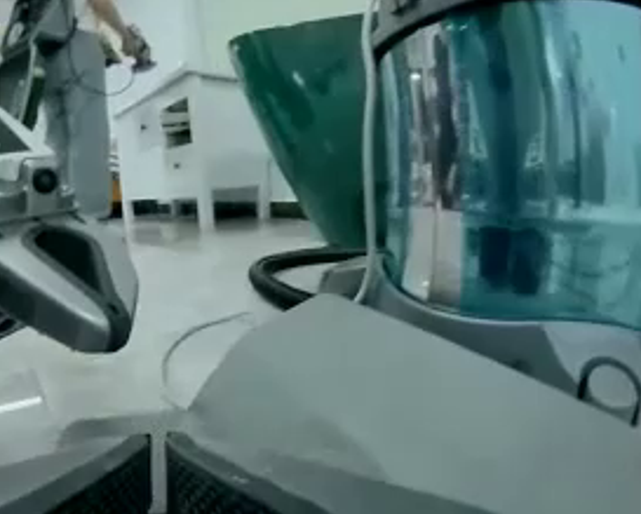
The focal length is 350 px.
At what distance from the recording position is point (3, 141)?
0.524 ft

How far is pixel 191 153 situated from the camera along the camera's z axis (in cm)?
154.9

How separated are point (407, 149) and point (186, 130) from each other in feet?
4.899

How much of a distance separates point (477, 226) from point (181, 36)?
253.9 centimetres

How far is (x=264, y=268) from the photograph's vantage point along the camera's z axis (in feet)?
2.212

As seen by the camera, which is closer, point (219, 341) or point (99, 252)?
point (99, 252)

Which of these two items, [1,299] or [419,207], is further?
[419,207]

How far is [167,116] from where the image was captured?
1.415 m

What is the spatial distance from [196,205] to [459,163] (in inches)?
83.80

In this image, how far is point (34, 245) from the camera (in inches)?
5.89

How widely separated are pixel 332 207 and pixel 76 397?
0.790m

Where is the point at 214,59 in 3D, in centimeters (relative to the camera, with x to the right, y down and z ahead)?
(-60.9, -133.0, 214.5)

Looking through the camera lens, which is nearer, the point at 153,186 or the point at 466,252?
the point at 466,252

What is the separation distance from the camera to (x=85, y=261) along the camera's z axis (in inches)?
7.08

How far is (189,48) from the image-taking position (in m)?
2.124

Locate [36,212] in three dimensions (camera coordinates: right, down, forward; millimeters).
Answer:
(-172, -30, 170)

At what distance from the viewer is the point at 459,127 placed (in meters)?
0.263

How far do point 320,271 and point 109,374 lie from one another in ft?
1.735

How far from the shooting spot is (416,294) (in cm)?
31.8

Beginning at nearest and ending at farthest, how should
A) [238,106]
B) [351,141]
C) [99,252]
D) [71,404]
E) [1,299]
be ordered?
[1,299], [99,252], [71,404], [351,141], [238,106]

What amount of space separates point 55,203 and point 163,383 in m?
0.204

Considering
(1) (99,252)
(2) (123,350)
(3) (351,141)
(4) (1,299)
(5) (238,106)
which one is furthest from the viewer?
(5) (238,106)

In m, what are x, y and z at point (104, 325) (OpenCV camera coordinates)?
(-0.094, 0.032, 0.137)
